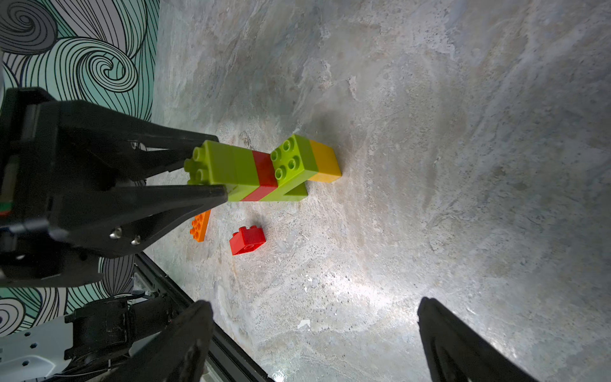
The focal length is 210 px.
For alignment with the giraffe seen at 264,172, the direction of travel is left.
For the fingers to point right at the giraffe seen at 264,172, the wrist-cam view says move up.
